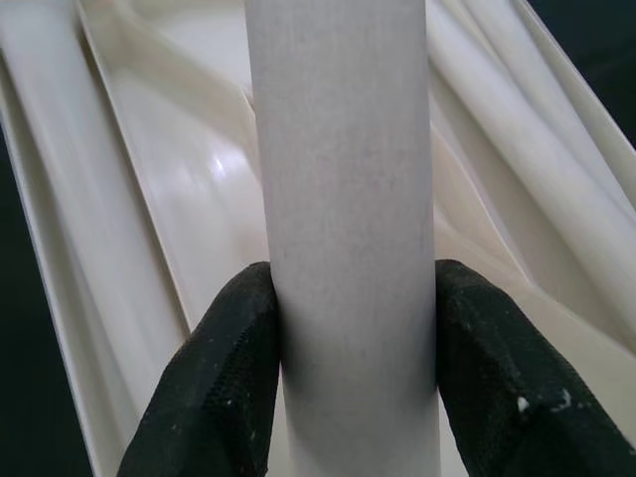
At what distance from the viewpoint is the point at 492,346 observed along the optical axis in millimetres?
63

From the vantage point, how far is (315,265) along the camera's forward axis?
2.90 inches

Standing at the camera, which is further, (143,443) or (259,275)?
(259,275)

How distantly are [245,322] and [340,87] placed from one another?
1.73 inches

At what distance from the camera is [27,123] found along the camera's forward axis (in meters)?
0.176

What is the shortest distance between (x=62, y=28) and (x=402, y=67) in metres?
0.199

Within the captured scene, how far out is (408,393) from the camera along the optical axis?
77 mm

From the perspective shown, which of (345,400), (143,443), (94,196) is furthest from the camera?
(94,196)

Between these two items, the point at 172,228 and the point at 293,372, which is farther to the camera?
the point at 172,228

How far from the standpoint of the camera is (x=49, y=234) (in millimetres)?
166

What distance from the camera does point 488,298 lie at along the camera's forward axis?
0.237 feet

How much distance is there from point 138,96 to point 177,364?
0.192m

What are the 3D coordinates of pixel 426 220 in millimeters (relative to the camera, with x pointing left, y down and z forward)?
(-21, -2, 78)

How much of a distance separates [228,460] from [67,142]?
16.9 centimetres

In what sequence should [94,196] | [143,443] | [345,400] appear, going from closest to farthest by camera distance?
[143,443] < [345,400] < [94,196]

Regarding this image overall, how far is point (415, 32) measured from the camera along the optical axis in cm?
7.5

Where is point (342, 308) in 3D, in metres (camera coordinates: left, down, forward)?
(-0.005, 0.014, 0.073)

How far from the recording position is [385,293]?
7.3 cm

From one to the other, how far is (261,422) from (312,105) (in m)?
0.057

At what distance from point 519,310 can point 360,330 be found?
2.8 cm

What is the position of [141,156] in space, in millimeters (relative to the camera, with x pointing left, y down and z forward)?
(89, -39, 205)

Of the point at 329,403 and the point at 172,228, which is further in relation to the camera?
the point at 172,228

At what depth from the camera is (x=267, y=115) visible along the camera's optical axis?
7.6 centimetres
